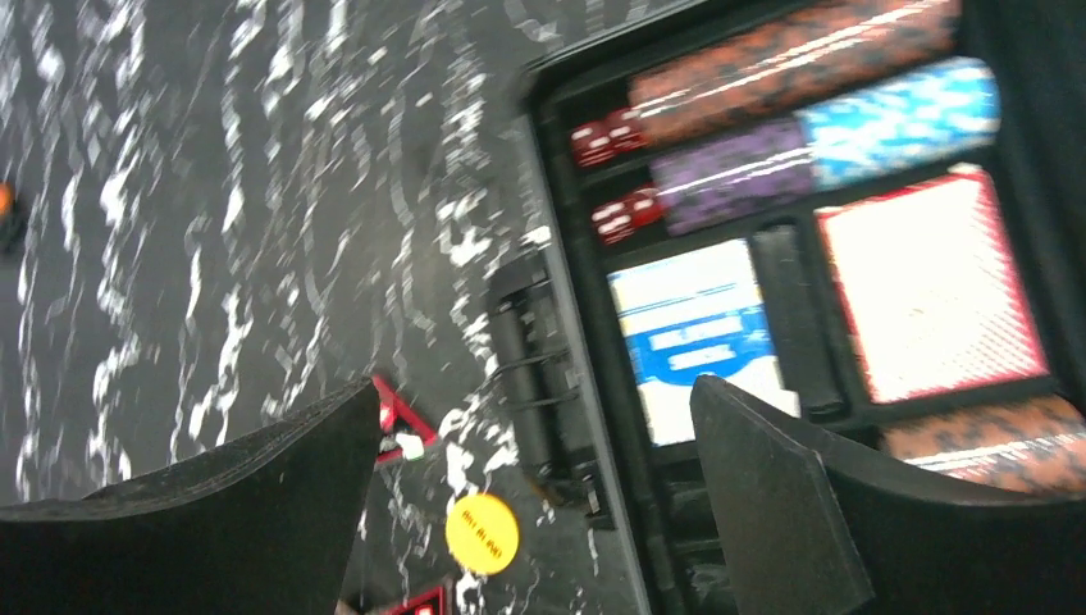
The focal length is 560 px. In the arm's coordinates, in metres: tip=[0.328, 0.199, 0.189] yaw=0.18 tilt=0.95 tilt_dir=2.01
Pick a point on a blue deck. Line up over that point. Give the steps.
Blue deck: pixel (698, 336)
Spot straight below the gripper: (629, 359)
Offset right in the picture ≈ 0.034 m
Offset up in the picture ≈ 0.011 m
Picture right, in the arm's axes = (cos(yaw), sin(yaw)) = (cos(0.18), sin(0.18)) = (0.984, 0.179)
Picture up, in the arm's axes = (-sin(yaw), cos(yaw)) = (-0.179, 0.984)
Move = offset right · picture right + offset up · picture up = 0.034 · (0.984, 0.179) + 0.011 · (-0.179, 0.984) = (0.031, 0.017) m
Goal = tip + move = (0.328, 0.199) + (0.031, 0.017) = (0.359, 0.216) m
Length of the move = √(0.031² + 0.017²) = 0.035 m
Lined up already (within 0.02 m)? 0.035 ≥ 0.02, so no
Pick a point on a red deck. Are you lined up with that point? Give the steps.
Red deck: pixel (927, 286)
Spot straight below the gripper: (629, 359)
Offset right in the picture ≈ 0.131 m
Offset up in the picture ≈ 0.032 m
Picture right, in the arm's axes = (cos(yaw), sin(yaw)) = (cos(0.18), sin(0.18)) = (0.984, 0.179)
Picture up, in the arm's axes = (-sin(yaw), cos(yaw)) = (-0.179, 0.984)
Move = offset right · picture right + offset up · picture up = 0.131 · (0.984, 0.179) + 0.032 · (-0.179, 0.984) = (0.123, 0.055) m
Goal = tip + move = (0.328, 0.199) + (0.123, 0.055) = (0.451, 0.254) m
Length of the move = √(0.123² + 0.055²) = 0.135 m
Lined up (within 0.02 m)? 0.135 ≥ 0.02, so no
